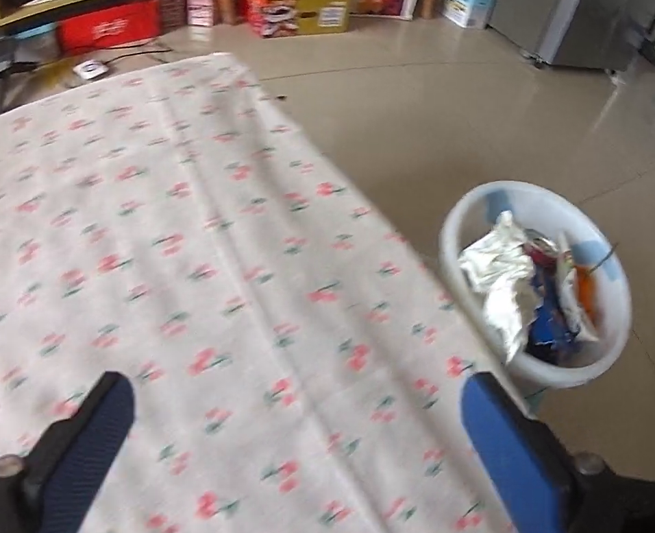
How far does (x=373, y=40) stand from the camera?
1.14 meters

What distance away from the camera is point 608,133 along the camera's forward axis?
3.764 feet

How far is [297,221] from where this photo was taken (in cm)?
27.1

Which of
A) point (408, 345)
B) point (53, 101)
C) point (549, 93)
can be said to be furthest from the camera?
point (549, 93)

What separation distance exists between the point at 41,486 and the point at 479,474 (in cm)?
20.8

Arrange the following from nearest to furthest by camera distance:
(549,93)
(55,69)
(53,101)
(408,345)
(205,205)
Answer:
1. (408,345)
2. (205,205)
3. (53,101)
4. (55,69)
5. (549,93)

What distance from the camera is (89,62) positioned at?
33.73 inches

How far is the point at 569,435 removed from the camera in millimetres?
546

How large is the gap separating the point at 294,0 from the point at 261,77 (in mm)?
292

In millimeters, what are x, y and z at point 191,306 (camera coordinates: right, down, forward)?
(-74, 22, 223)

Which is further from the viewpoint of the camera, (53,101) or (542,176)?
(542,176)

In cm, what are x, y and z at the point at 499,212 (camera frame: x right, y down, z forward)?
(16.1, -4.9, 37.0)

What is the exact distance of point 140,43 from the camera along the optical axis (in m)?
0.95

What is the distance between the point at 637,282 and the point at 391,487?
89.5cm

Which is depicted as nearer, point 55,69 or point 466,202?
point 466,202

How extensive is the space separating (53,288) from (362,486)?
20.4 cm

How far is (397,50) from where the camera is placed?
1.12 m

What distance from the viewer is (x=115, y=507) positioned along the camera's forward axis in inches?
6.13

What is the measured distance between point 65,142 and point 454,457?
0.35m

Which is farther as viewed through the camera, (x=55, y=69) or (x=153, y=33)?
(x=153, y=33)

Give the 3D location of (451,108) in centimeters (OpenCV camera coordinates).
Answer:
(31.6, -39.4, 98.0)

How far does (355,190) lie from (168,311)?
0.518 ft

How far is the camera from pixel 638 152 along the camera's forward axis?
3.738 feet
